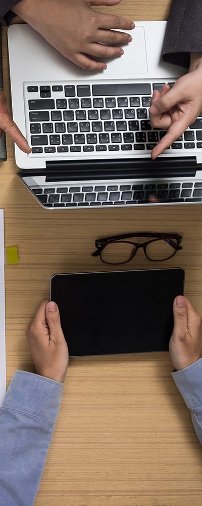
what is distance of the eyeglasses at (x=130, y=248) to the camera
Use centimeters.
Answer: Around 84.3 centimeters.
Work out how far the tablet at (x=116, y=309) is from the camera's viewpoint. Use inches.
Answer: I'd say 32.3 inches.
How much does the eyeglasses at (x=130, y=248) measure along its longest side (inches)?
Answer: Roughly 5.5 inches at its longest.
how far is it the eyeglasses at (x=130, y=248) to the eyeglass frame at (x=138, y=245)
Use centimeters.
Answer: It comes to 1.7 centimeters.
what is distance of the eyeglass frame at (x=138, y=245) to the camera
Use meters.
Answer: 0.831 meters or so.
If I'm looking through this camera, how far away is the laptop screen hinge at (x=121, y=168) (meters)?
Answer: It's 0.783 meters away.
